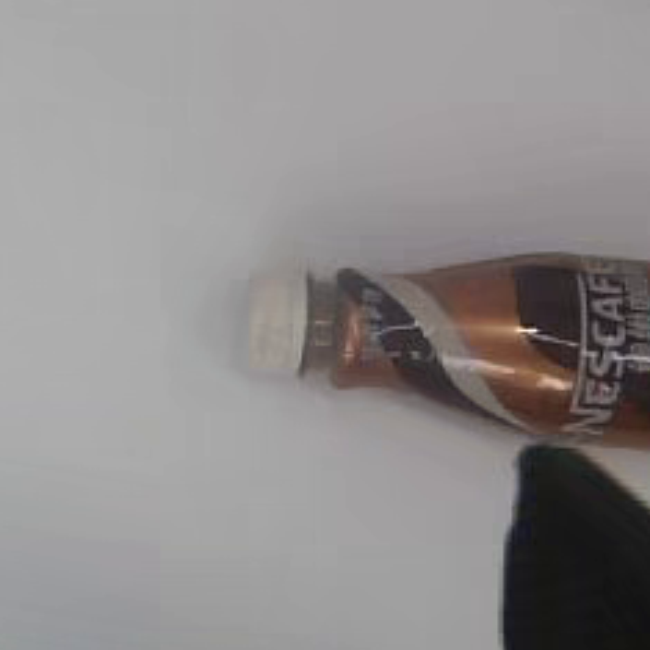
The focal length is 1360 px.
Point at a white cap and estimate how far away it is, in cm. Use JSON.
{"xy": [275, 291], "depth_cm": 41.3}
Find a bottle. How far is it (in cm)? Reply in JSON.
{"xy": [612, 352], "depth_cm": 39.5}
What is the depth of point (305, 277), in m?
0.415
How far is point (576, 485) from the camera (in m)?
0.109
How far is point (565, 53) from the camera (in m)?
0.469
